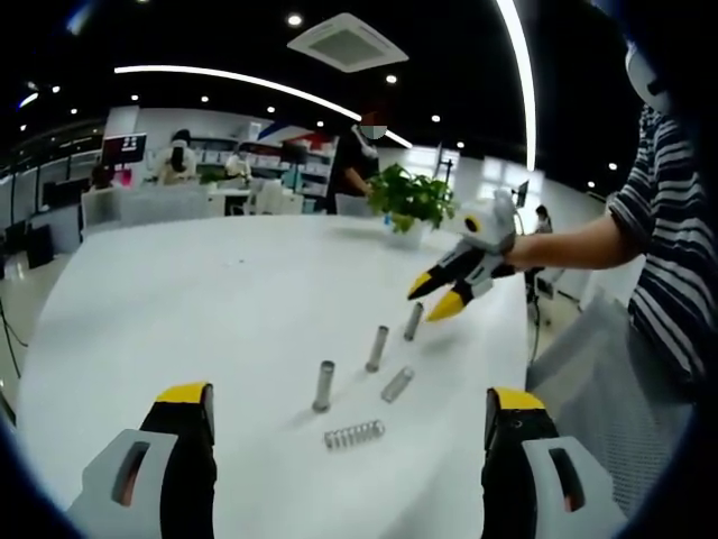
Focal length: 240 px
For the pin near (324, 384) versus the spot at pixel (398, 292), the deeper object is the spot at pixel (398, 292).
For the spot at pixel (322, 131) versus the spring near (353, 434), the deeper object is the spot at pixel (322, 131).
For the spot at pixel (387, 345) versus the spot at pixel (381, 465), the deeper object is the spot at pixel (387, 345).
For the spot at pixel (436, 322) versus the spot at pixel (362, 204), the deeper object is the spot at pixel (362, 204).
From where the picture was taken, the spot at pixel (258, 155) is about 159 in away.
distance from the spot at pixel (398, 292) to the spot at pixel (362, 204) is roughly 44 in
